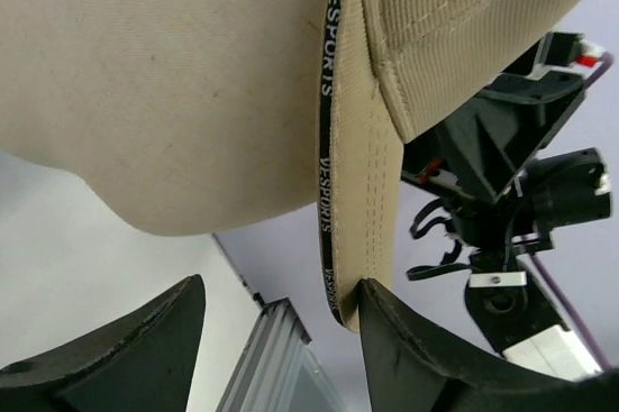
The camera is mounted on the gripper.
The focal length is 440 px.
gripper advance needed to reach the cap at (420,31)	20mm
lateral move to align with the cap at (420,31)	33mm right
